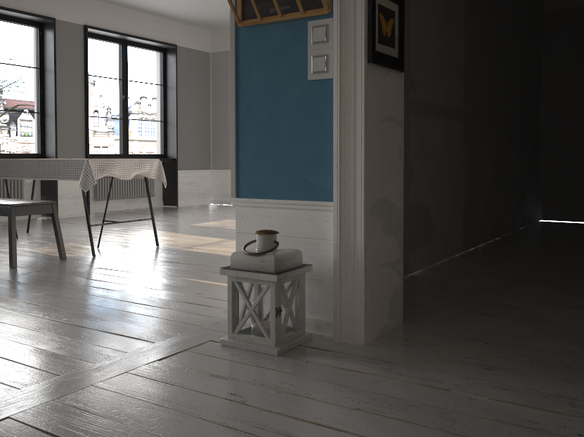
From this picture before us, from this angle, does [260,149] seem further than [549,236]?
No

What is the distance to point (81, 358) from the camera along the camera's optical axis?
246 cm

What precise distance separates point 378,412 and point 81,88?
24.6 feet

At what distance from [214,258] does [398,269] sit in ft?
7.37

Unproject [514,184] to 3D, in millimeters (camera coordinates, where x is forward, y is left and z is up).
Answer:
(6669, -2368, 362)

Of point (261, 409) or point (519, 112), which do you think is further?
point (519, 112)

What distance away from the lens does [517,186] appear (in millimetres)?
6782

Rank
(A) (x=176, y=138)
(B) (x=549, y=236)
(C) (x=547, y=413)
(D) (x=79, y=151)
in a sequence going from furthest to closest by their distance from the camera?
(A) (x=176, y=138) > (D) (x=79, y=151) > (B) (x=549, y=236) > (C) (x=547, y=413)

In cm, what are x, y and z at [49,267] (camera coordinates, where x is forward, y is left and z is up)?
(447, 175, -35)

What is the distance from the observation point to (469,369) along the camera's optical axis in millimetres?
2357

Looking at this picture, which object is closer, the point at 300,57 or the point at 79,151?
the point at 300,57

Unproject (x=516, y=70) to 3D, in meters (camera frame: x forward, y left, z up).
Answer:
(6.56, -2.37, 1.57)

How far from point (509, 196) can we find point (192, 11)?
17.7ft

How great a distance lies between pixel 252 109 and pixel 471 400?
1569mm

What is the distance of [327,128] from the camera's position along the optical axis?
2.68 m

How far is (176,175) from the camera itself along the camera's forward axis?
9.99 meters

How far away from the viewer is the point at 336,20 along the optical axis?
8.37 ft

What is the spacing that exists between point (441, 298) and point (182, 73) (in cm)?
754

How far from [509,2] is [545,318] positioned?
4256 millimetres

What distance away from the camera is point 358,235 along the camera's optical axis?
261 centimetres

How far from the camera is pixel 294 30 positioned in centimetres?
273

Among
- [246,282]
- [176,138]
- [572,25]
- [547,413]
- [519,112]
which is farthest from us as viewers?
[176,138]

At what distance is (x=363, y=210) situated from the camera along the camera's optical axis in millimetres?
2590
